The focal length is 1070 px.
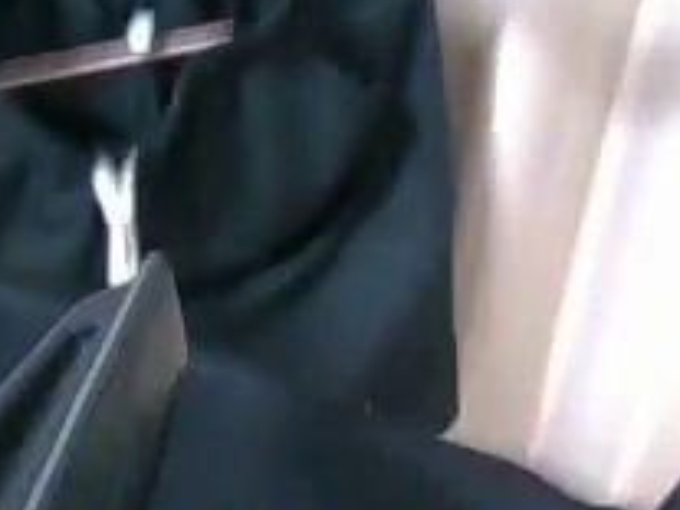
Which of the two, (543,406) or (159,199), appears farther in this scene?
(543,406)

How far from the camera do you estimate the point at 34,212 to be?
1.946 ft

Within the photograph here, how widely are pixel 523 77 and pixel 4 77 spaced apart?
35.1 centimetres

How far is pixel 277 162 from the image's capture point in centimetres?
63.3

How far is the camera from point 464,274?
2.952 ft

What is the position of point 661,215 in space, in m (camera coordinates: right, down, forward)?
(0.247, -0.031, 0.794)

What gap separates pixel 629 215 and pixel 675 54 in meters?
0.146

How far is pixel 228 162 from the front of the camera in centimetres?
62.5

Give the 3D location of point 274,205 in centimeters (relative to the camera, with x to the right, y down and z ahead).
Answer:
(-3.8, -2.8, 65.0)

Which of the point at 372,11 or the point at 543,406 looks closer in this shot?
the point at 372,11

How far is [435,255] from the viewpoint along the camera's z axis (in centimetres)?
70.9

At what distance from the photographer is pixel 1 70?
1.927ft

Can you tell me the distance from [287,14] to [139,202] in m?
0.132

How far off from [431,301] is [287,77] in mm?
191

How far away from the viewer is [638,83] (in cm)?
72.7

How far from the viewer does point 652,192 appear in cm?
78.2

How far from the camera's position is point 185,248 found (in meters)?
0.643

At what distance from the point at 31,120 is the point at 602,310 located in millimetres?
500

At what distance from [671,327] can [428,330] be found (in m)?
0.258

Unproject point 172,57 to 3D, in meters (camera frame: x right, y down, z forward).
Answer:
(-0.090, -0.107, 0.614)
